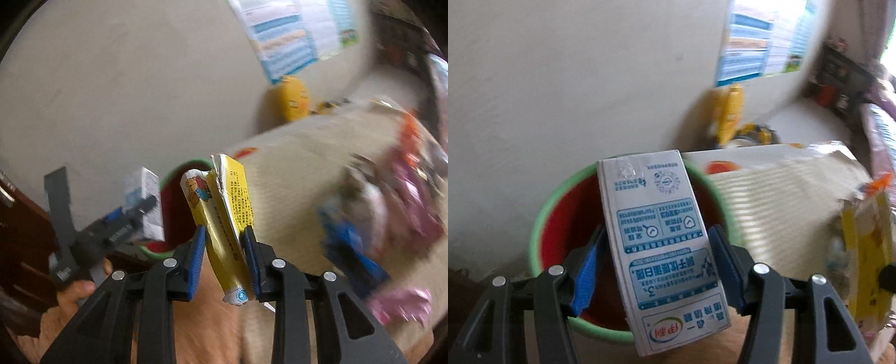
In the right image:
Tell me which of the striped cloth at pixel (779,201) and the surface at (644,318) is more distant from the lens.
It would be the striped cloth at pixel (779,201).

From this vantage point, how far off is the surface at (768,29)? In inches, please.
Roughly 25.5 in.

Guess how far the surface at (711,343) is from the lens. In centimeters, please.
I'd estimate 13.5 cm.

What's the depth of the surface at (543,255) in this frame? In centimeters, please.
I'd estimate 19.6 cm.

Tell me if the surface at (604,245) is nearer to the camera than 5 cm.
no

